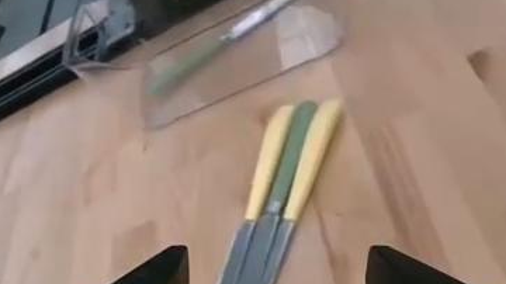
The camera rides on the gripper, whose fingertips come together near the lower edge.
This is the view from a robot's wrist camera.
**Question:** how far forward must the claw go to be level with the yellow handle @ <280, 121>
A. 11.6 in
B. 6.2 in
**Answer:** A

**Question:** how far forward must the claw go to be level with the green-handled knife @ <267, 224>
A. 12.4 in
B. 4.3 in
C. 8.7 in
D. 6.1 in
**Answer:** C

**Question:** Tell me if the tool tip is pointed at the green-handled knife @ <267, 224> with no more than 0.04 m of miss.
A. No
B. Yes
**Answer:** A

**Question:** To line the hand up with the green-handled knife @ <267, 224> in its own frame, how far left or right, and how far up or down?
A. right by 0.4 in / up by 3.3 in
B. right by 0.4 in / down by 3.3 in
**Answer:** B

